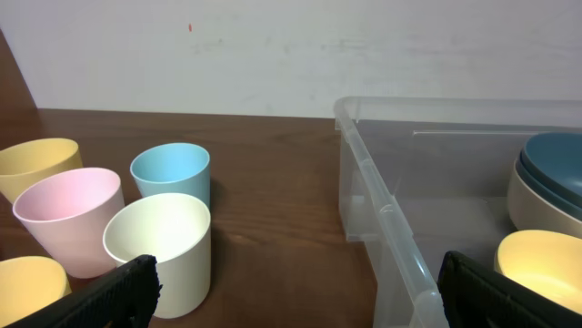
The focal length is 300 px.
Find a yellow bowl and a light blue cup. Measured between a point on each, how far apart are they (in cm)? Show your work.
Yellow bowl: pixel (538, 256), depth ≈ 25.5 cm
Light blue cup: pixel (170, 168), depth ≈ 33.8 cm
Difference in the image plane ≈ 36.4 cm
Depth difference = 33.8 - 25.5 = 8.3 cm
Straight-line distance = √(difference in the image plane² + depth difference²) = √(36.4² + 8.3²) = 37.3 cm
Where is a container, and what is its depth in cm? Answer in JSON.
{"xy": [431, 149], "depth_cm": 35.5}
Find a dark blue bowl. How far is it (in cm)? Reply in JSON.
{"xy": [552, 149], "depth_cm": 32.8}
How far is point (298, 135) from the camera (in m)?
0.546
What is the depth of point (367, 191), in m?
0.194
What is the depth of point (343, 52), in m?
0.542
